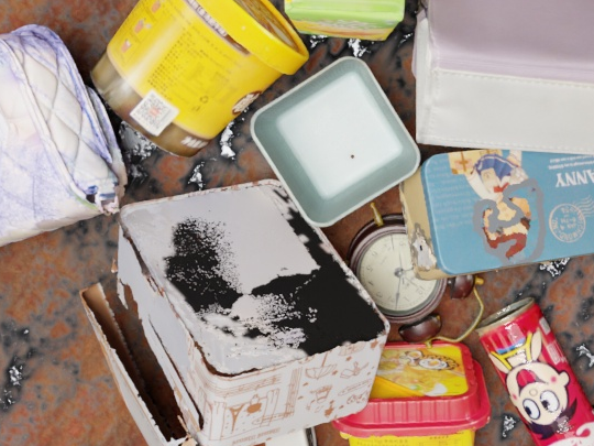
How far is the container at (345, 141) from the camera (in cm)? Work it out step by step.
Opposite edges: (297, 84), (371, 202)
Physical span ≈ 9.9 cm
Span in the image = √((371 − 297)² + (202 − 84)²) = 139 px
Focal length ≈ 1010 px
Distance = focal length × physical span / span in the image = 1010 × 9.9 / 139 = 71.9 cm
